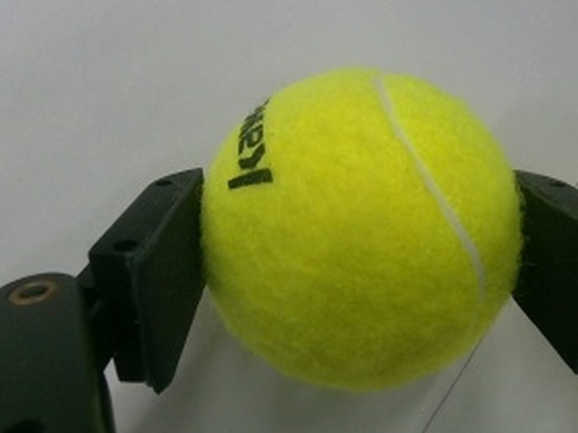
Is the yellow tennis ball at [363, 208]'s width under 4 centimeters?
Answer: No.
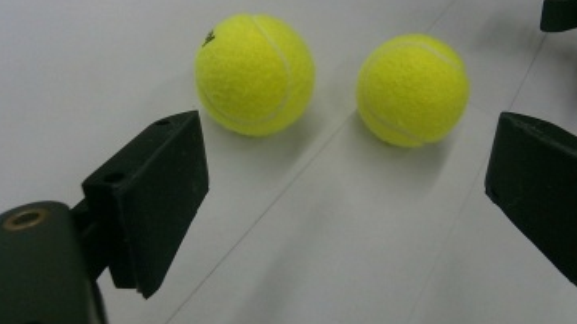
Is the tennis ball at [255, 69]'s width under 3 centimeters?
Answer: No.
